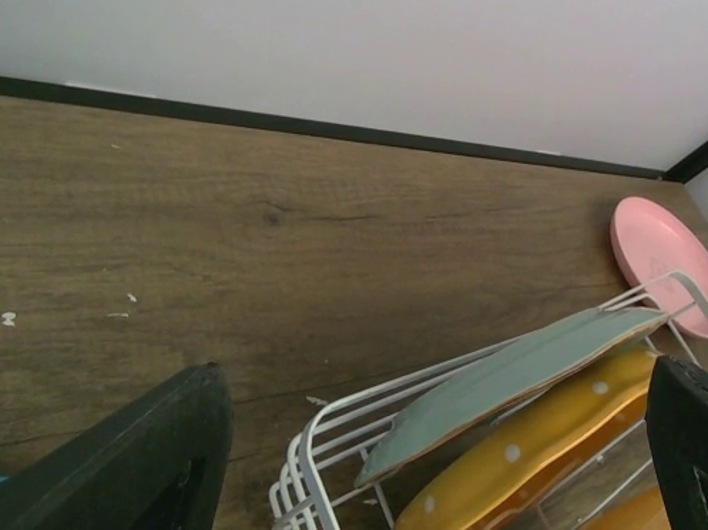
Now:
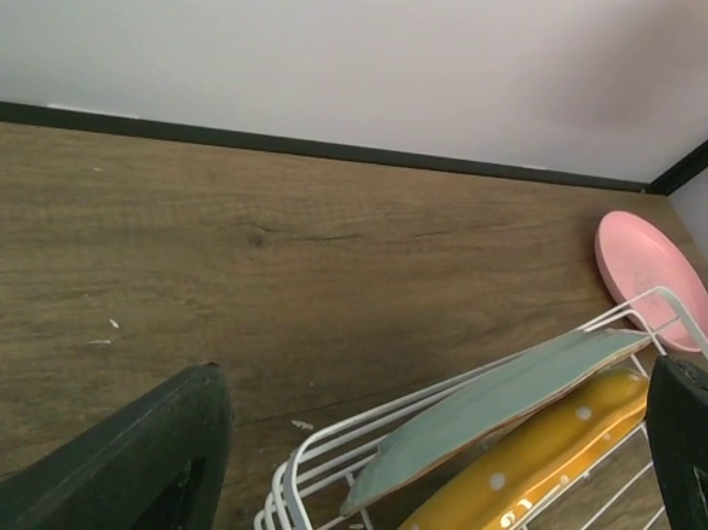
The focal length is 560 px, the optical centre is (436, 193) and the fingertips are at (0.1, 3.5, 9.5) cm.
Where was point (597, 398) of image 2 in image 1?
[614, 372]
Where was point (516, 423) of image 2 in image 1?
[533, 396]
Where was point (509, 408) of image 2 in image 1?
[523, 381]
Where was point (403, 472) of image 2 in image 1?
[418, 443]
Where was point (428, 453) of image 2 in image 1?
[443, 425]
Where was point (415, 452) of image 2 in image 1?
[429, 424]
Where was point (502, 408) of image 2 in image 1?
[516, 382]
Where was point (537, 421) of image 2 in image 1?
[553, 394]
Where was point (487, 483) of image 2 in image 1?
[503, 455]
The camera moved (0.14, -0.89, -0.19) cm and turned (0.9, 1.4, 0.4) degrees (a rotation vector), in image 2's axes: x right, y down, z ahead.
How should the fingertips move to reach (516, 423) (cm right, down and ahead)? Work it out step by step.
Same point in image 1: (533, 396)
Lens distortion: small, but there's too little parallax to triangulate reliably
Depth by eye ~ 24.6 cm
Right of the camera = (x - centre x) * depth / focal length = (516 - 436) * 24.6 / 560 = 3.5 cm
Down from the camera = (y - centre y) * depth / focal length = (423 - 193) * 24.6 / 560 = 10.1 cm
From the fingertips = (right, down, depth) - fingertips = (3.5, 10.1, 24.6) - (0.1, 3.5, 9.5) = (3.4, 6.6, 15.1) cm
Between the fingers? no
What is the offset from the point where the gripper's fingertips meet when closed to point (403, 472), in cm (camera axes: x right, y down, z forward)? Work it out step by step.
Same point in image 1: (418, 443)
Lens distortion: small
Corrected for the turn = (418, 443) rotated by (-0.9, -1.4, -0.4) degrees = (406, 454)
Disparity in y = 454 - 472 = -18 px
Pixels from centre = 454 - 193 = 261 px
Depth = (focal length * move down - pixels from centre * move ahead) / disparity = (560 * (-0.89) - 261 * (-0.19)) / (-18) = (-498.4 - (-49.59)) / (-18) = -448.81 / (-18) = 24.9 cm
Right of the camera = (x - centre x) * depth / focal length = (403 - 436) * 24.9 / 560 = -1.5 cm
Down from the camera = (y - centre y) * depth / focal length = (472 - 193) * 24.9 / 560 = 12.4 cm
From the fingertips = (right, down, depth) - fingertips = (-1.5, 12.4, 24.9) - (0.1, 3.5, 9.5) = (-1.6, 8.9, 15.4) cm
Between the fingers? no
